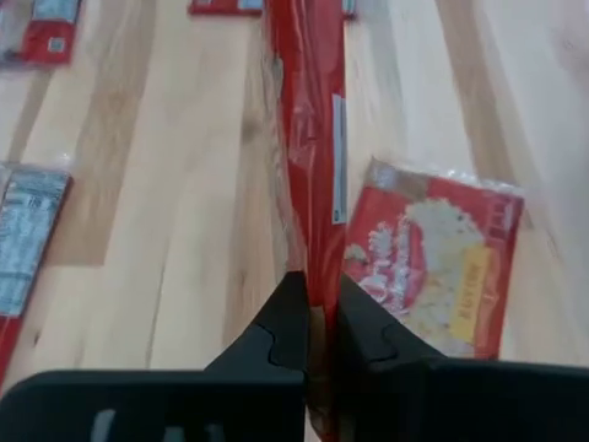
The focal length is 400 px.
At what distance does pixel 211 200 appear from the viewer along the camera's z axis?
0.940ft

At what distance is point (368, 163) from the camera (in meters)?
0.299

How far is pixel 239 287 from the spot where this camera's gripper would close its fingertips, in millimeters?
154

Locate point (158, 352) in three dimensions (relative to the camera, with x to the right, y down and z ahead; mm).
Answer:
(-84, 81, 238)

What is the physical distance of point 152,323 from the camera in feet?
0.807

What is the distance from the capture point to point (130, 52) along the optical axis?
14.06 inches

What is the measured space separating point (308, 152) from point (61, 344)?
0.753 ft

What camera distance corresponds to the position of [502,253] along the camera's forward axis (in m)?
0.251

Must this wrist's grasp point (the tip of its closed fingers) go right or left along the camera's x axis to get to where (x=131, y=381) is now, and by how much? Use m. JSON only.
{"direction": "left", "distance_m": 0.017}

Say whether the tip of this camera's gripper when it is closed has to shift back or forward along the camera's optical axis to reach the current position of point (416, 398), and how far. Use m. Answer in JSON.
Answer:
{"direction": "back", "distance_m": 0.067}

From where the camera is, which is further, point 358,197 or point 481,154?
point 481,154

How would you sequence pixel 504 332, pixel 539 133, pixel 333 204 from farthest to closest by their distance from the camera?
1. pixel 539 133
2. pixel 504 332
3. pixel 333 204

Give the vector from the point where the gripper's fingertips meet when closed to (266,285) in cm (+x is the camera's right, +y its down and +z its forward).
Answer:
(-2.2, 2.3, 14.8)

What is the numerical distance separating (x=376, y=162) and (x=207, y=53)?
0.188 meters

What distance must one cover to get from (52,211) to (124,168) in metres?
0.061

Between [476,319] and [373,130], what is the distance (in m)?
0.157

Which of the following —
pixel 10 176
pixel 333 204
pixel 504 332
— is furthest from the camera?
pixel 10 176

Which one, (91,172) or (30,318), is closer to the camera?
(30,318)

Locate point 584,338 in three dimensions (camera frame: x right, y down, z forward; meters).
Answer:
(0.172, 0.070, 0.244)

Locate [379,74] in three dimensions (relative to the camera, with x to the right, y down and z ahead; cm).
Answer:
(7.2, -12.5, 34.1)

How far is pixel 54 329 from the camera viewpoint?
24.3 cm

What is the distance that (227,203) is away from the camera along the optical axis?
285 millimetres

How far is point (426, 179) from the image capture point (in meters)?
0.279

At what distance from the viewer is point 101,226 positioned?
277 mm

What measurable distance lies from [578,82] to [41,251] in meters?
0.432

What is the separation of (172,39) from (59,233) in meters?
0.208

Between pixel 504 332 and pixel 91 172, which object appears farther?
pixel 91 172
